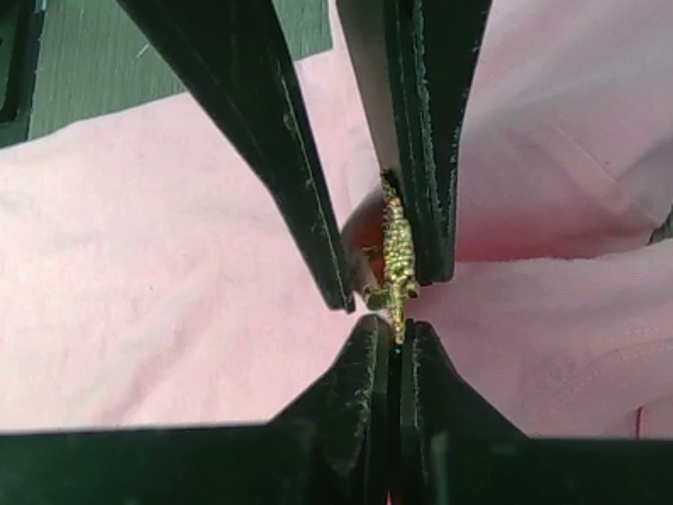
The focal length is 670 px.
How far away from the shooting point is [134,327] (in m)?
0.318

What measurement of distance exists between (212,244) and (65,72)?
0.579ft

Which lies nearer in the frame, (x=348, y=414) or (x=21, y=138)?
(x=348, y=414)

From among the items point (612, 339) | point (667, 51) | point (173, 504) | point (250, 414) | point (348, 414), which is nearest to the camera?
point (173, 504)

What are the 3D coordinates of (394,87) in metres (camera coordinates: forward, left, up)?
(0.113, -0.010, 0.028)

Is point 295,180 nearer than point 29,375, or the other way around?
point 295,180

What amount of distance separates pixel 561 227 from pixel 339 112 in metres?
0.121

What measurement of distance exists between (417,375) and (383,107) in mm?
50

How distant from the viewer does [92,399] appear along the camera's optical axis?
324 millimetres

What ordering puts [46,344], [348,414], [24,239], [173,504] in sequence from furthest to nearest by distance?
[24,239]
[46,344]
[348,414]
[173,504]

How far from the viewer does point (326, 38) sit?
0.291 m

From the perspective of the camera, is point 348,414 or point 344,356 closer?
point 348,414

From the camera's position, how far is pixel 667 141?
18.5 cm

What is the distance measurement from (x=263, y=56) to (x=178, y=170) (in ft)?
0.771

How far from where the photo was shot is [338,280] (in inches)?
5.33

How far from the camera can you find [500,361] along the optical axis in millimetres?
166

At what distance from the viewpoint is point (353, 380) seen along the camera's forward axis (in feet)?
0.344

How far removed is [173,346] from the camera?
300 millimetres

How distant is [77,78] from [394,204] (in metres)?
0.316

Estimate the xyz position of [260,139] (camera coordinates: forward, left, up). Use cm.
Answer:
(10.8, 1.2, 1.8)

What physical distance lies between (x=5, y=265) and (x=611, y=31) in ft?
1.094

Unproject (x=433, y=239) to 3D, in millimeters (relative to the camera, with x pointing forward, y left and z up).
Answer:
(136, -20, 3)

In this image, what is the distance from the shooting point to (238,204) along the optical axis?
0.297 m
